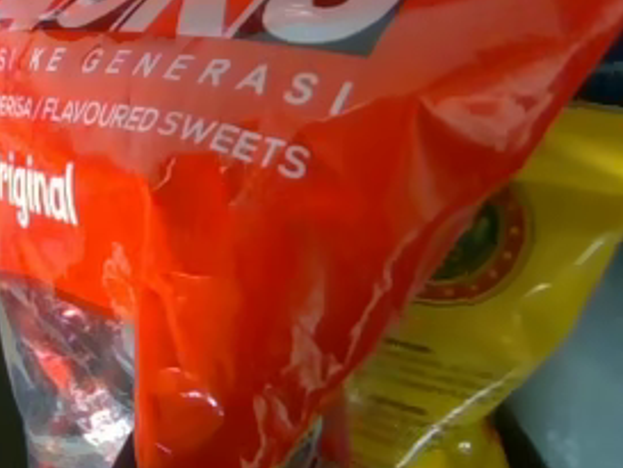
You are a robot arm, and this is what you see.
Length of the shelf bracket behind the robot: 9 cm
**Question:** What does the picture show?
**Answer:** It shows a close-up of a shiny red packet of flavoured sweets in front of a yellow packet.

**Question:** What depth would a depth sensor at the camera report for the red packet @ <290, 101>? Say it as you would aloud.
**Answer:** Seven centimetres.

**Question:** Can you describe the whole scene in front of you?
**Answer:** A glossy red packet with white lettering, including the words "FLAVOURED SWEETS", fills much of the view, and it has a clear section at the lower left. Behind it on the right is a yellow packet with a round emblem and some small print. The background at the lower right is a plain pale grey.

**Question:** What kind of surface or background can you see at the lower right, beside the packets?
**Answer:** A plain, pale grey area

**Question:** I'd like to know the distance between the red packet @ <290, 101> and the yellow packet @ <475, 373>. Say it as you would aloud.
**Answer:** Seven centimetres.

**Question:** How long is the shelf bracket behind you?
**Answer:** The shelf bracket behind me is 9 cm long.

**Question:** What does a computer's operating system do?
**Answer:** It manages the computer's hardware and lets other programs run on it.

